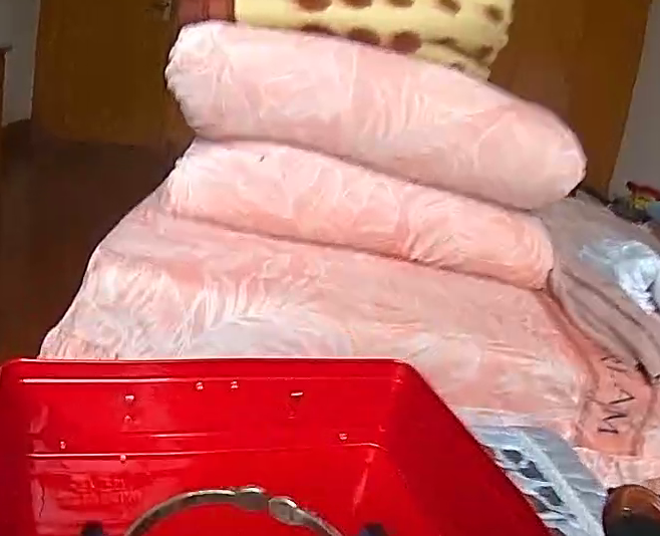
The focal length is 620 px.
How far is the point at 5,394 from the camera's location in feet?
0.913

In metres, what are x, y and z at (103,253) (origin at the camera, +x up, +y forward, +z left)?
(0.025, 0.777, 0.294)

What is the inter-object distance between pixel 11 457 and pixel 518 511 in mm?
255

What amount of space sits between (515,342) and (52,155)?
3081mm

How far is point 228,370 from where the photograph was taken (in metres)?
0.345

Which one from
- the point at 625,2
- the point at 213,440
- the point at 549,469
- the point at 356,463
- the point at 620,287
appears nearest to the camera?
the point at 213,440

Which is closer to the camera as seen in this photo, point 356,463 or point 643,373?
point 356,463

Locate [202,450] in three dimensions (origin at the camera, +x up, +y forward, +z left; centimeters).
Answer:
(-10.8, 35.3, 7.6)

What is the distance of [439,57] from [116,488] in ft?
2.758

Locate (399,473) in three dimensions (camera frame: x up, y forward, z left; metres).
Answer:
(-0.128, 0.375, -0.046)

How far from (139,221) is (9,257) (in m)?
1.159

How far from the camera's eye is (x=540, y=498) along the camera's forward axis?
38.6cm

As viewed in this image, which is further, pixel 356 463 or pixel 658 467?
pixel 658 467

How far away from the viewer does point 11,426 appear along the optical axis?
280 millimetres

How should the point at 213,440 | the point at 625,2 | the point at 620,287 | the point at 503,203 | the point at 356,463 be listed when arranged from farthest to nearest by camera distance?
1. the point at 625,2
2. the point at 620,287
3. the point at 503,203
4. the point at 356,463
5. the point at 213,440

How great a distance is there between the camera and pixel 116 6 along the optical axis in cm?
353.0

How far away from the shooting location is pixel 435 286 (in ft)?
2.970

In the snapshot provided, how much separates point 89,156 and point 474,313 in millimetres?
2956

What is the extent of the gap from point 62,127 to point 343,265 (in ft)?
11.440

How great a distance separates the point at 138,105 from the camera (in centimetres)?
371.7

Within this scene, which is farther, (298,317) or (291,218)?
(291,218)

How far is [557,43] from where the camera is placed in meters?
3.178

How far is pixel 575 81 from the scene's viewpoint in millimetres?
3240
